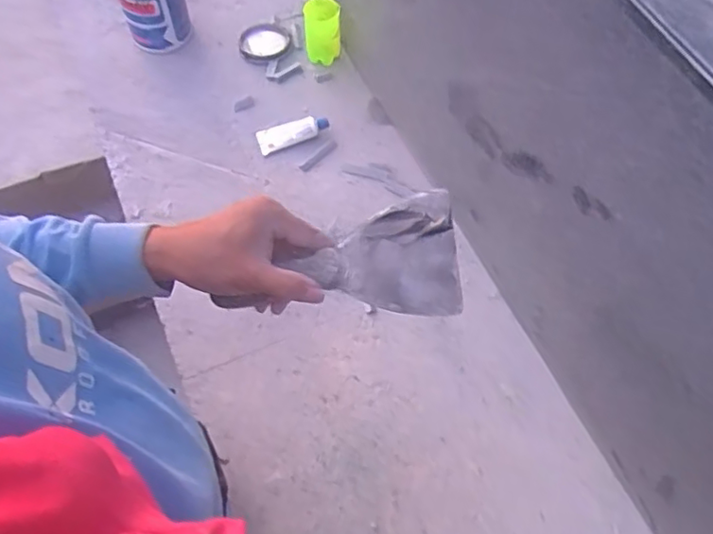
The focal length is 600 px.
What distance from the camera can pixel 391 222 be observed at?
46.3 cm

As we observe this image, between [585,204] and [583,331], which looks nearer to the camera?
[585,204]

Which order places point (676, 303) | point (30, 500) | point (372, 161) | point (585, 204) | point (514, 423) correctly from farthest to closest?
point (372, 161)
point (514, 423)
point (585, 204)
point (676, 303)
point (30, 500)

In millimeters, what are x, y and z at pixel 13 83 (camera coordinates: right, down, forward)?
(-1062, -568, 1847)

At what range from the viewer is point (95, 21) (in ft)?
3.470

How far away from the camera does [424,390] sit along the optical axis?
73.6 centimetres

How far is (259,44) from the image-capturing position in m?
1.030

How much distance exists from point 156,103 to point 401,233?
669mm

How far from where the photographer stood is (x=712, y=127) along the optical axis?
16.19 inches

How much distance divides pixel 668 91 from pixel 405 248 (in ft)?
0.731

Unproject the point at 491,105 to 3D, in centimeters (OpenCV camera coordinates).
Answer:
(14.8, -17.8, 65.5)

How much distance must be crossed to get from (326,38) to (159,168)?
1.176ft

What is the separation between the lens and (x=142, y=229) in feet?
1.488

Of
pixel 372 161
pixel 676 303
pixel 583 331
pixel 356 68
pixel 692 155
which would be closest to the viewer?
pixel 692 155

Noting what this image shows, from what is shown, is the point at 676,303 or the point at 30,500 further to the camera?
the point at 676,303

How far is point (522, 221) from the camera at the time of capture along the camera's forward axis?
0.696m

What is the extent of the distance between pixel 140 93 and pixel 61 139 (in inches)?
37.13

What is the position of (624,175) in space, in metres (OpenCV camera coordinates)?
(0.228, -0.078, 0.506)

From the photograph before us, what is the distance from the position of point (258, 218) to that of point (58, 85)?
1.710 meters

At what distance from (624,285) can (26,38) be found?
6.709ft

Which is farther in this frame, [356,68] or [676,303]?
[356,68]

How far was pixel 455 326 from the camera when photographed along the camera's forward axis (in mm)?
782

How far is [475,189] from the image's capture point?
0.780 meters
